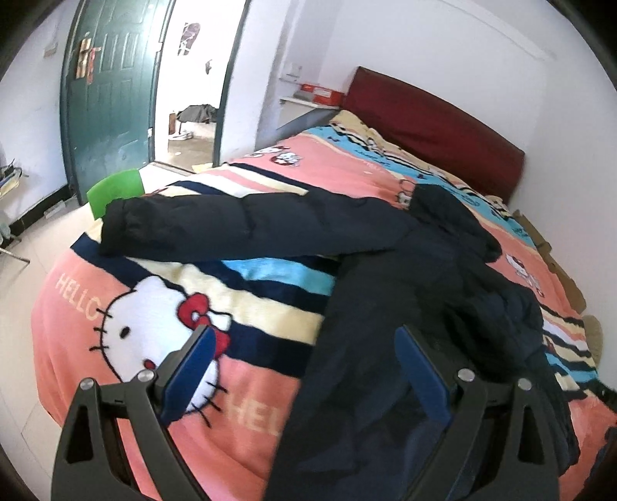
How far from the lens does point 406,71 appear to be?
119.9 centimetres

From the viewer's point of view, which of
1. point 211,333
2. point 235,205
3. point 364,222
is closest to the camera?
point 211,333

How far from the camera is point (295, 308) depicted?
0.27 metres

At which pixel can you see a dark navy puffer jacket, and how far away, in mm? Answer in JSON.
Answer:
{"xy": [405, 278], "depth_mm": 330}

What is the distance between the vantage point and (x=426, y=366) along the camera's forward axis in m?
0.07

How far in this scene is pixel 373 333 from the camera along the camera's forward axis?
22.1 centimetres

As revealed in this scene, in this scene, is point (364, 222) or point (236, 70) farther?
point (236, 70)

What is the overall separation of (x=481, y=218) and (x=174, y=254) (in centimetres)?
127.6

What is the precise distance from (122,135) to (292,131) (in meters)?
1.23

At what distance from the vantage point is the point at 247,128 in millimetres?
1174

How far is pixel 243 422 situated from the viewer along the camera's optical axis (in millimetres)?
166

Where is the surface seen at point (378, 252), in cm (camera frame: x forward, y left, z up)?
(37.1, -11.7, 1.3)

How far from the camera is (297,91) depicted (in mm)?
1288

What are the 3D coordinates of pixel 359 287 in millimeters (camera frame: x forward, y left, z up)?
(282, -66, -34)

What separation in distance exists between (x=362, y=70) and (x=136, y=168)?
6.056 ft

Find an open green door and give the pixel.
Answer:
[112, 89]

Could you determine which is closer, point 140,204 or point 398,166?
point 140,204

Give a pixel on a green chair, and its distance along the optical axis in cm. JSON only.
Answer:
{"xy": [116, 191], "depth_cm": 61.8}

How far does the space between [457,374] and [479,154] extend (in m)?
1.86

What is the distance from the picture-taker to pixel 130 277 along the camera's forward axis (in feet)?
0.72
